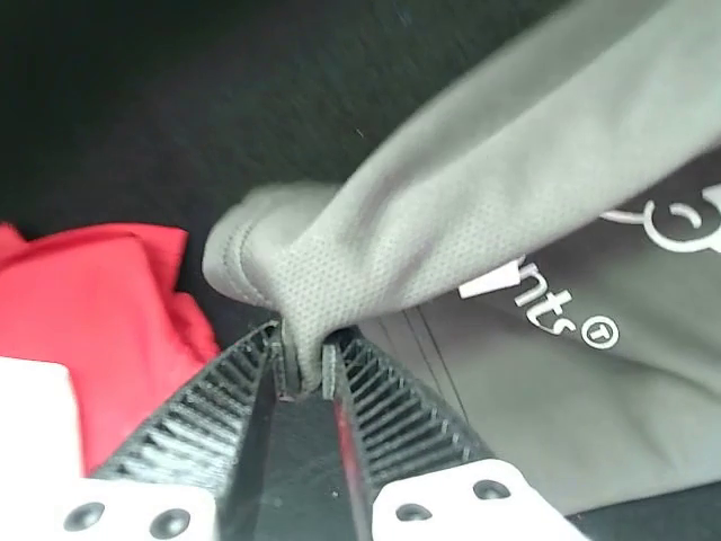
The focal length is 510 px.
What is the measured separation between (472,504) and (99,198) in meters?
0.296

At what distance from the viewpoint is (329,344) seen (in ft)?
0.406

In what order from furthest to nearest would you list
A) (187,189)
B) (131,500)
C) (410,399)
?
1. (187,189)
2. (410,399)
3. (131,500)

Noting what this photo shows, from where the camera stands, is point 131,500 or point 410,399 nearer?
point 131,500

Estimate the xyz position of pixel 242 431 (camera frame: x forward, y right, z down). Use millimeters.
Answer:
(92, -19, 30)

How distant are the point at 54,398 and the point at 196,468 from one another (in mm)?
287

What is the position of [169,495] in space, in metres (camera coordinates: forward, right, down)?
(0.074, -0.026, 0.033)

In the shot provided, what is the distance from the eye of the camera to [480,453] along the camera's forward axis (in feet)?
0.285

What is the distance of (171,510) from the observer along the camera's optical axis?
0.072 meters

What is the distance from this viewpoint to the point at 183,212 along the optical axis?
292mm

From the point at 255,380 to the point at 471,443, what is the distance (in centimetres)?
4.5

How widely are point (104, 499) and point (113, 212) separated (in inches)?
10.45

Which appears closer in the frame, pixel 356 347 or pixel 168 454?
pixel 168 454

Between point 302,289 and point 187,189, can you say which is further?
point 187,189

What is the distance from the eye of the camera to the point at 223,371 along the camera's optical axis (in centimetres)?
10.9

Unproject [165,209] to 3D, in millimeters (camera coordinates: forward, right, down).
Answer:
(295, -104, -31)

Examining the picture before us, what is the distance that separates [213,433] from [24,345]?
0.301 m

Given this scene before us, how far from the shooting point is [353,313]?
0.406 feet

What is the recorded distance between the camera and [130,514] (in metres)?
0.070

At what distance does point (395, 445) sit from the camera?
0.297ft

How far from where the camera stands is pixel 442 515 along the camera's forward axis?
0.073m

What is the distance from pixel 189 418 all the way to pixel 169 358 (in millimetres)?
227

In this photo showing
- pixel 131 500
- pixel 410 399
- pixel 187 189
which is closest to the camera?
pixel 131 500
